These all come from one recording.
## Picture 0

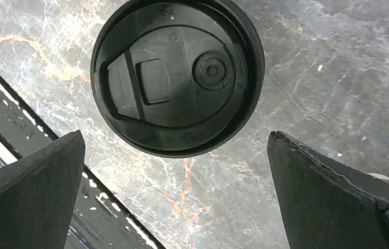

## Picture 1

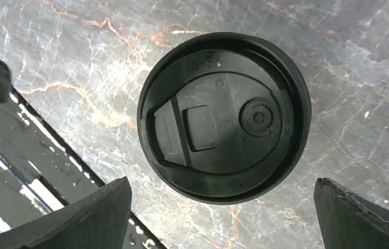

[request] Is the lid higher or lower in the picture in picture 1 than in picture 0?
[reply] lower
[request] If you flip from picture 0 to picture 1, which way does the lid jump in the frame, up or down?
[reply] down
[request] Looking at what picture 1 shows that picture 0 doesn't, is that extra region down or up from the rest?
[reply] up
